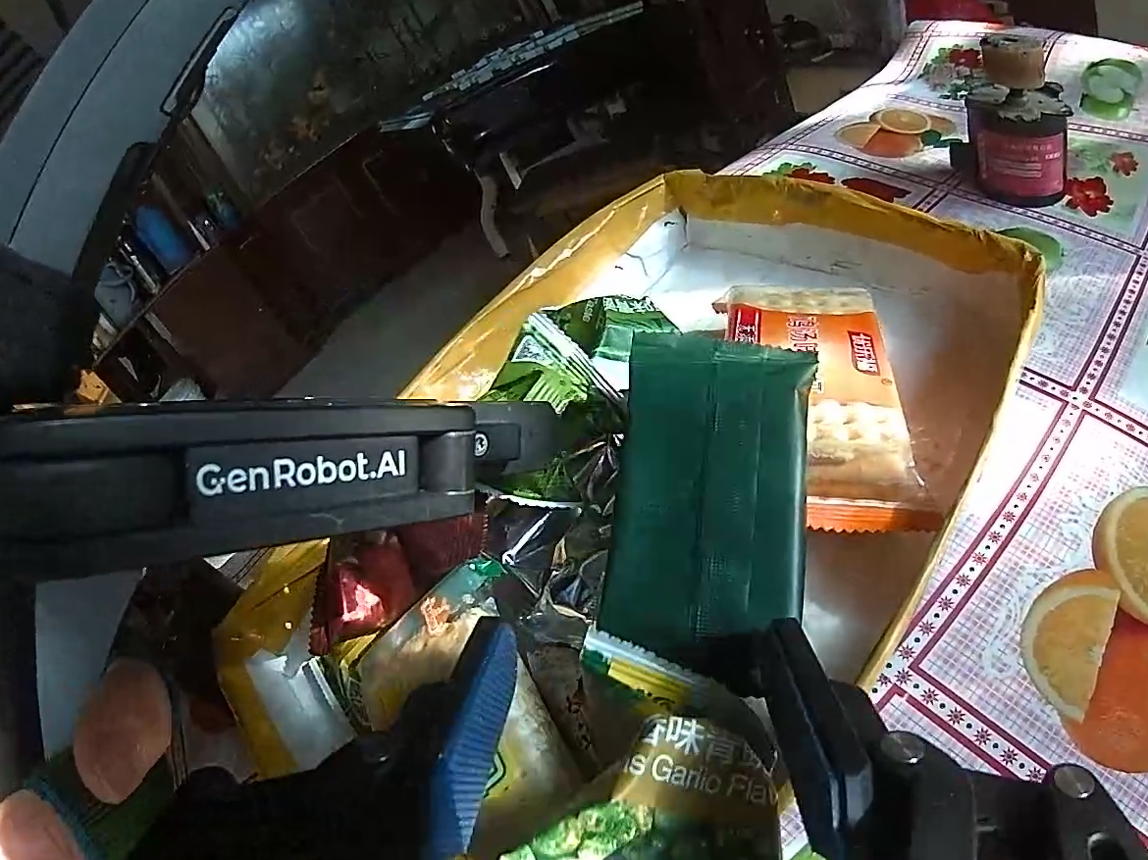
teleop here, will the green bag @ (706, 538) fit between the pads at 80 mm open? Return a boolean.
true
Which has more distance from the camera: the green bag @ (706, 538) or the pea packet @ (674, 839)?
the green bag
